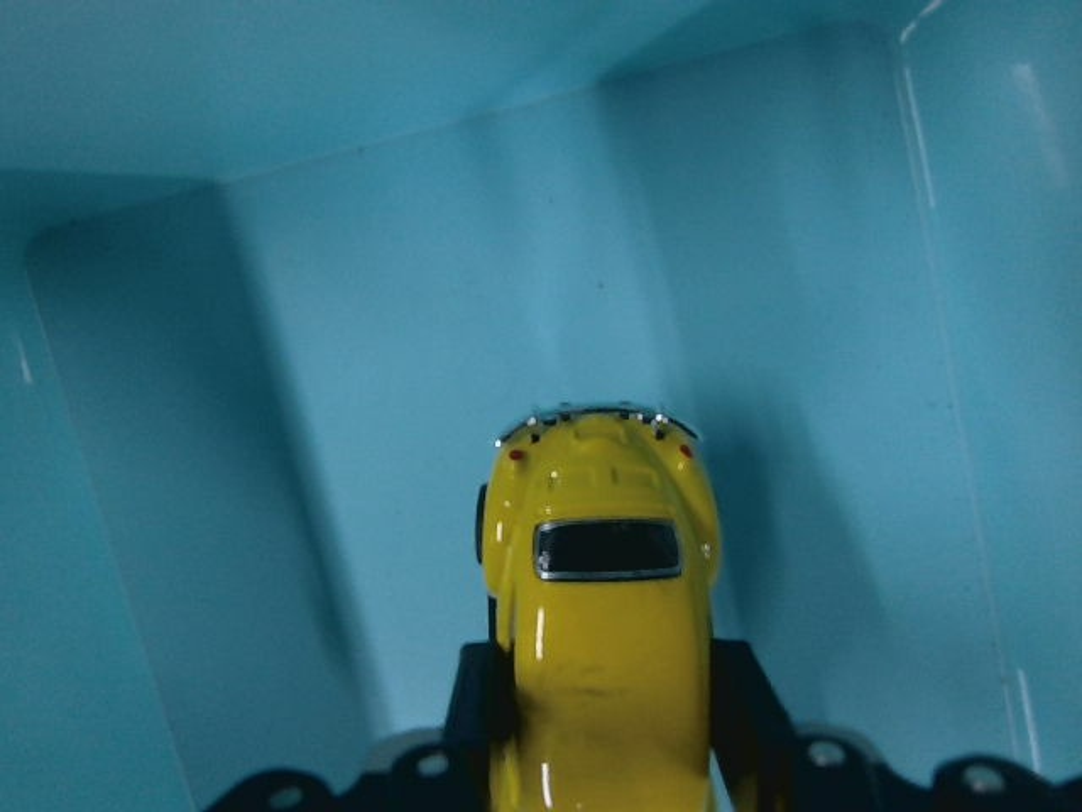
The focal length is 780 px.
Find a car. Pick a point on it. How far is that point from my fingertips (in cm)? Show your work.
Where the fingertips would meet: at (604, 694), depth ≈ 16.0 cm
Car: at (599, 528), depth ≈ 14.3 cm
Ahead = object depth − fingertip depth = 14.3 − 16.0 = -1.7 cm
Right of the fingertips ≈ -0.2 cm
Down from the fingertips ≈ -3.7 cm
Total distance = √(ahead² + right² + down²) = √((-1.7)² + (-0.2)² + (-3.7)²) = 4.1 cm
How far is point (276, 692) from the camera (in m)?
0.21
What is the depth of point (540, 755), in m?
0.14
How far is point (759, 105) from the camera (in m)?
0.19
